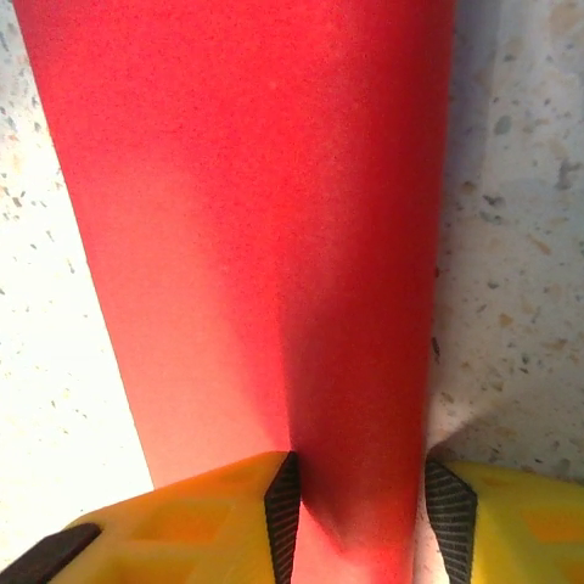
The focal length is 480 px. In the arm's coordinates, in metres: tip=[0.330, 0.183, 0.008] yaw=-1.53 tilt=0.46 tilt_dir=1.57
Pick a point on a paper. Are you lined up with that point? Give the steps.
Paper: pixel (253, 219)
Where the gripper would land: (371, 473)
Offset right in the picture ≈ -0.021 m
Offset up in the picture ≈ 0.050 m
Picture right, in the arm's axes = (cos(yaw), sin(yaw)) = (cos(-1.53), sin(-1.53)) = (0.041, -0.999)
Picture up, in the arm's axes = (-sin(yaw), cos(yaw)) = (0.999, 0.041)
Move = offset right × picture right + offset up × picture up = -0.021 × (0.041, -0.999) + 0.050 × (0.999, 0.041) = (0.049, 0.023) m
New position = tip + move = (0.330, 0.183) + (0.049, 0.023) = (0.379, 0.206) m
Length of the move = √(0.049² + 0.023²) = 0.054 m
Lined up (within 0.02 m)? 0.054 ≥ 0.02, so no
